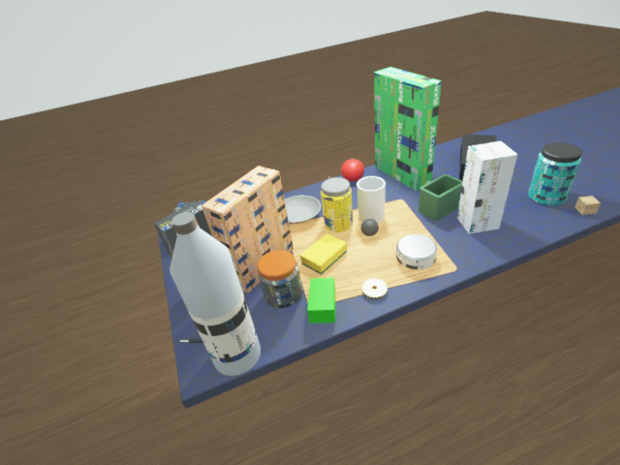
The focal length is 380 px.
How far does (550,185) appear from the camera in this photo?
89.4 centimetres

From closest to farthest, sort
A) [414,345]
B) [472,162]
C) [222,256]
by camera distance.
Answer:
1. [222,256]
2. [472,162]
3. [414,345]

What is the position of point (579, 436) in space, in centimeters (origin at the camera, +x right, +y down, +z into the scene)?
(77.7, 58.8, 109.1)

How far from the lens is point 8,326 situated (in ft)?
5.559

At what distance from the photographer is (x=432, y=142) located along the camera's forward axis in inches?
38.60

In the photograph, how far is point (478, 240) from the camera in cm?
86.1

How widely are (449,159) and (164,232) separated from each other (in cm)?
86.7

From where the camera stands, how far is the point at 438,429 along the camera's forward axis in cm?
115.0

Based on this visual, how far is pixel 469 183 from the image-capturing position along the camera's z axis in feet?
2.751

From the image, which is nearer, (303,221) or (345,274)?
(345,274)

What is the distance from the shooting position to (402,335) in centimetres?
142.4

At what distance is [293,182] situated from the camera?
2398mm

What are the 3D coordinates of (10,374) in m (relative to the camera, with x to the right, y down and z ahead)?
(-1.180, 0.559, 1.491)

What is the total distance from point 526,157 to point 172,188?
6.857 feet

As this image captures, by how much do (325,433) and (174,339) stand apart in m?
0.680

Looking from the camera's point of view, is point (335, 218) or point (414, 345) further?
point (414, 345)

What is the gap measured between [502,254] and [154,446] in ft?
3.863
